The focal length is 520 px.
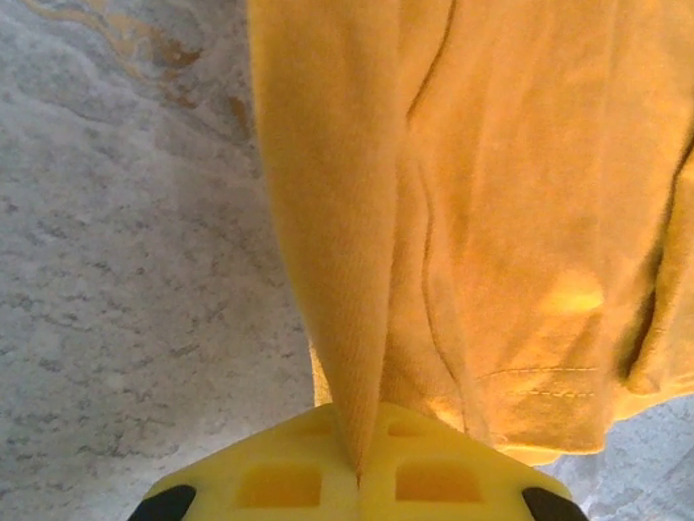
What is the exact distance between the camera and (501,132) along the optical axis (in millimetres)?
122

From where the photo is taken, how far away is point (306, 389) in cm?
11.0

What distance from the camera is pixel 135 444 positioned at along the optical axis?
0.306 ft

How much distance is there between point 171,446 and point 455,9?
0.101m

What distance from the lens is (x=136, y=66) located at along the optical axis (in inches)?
3.07

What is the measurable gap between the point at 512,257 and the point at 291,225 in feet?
0.224

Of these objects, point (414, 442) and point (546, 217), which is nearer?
point (414, 442)

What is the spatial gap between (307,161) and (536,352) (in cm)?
9.2

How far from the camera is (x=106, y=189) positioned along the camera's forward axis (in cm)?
8.0

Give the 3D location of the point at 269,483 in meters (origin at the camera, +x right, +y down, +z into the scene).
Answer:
(-0.010, 0.029, 0.068)

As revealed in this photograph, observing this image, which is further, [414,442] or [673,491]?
[673,491]

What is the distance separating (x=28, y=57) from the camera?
71 millimetres

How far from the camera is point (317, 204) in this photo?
0.086 meters

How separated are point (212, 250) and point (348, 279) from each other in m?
0.026

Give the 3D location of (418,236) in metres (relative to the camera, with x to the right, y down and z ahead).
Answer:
(0.016, -0.005, 0.113)

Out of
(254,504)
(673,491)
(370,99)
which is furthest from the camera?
(673,491)

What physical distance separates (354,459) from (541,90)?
10.0 centimetres

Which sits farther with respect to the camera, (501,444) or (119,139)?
(501,444)

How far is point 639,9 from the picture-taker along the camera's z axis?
0.134 m

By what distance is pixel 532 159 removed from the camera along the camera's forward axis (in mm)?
129

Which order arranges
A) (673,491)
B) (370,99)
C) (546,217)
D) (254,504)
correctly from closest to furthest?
(254,504)
(370,99)
(546,217)
(673,491)

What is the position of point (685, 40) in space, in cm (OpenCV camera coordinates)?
(9.9, -6.5, 14.7)

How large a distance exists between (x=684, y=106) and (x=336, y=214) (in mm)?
133
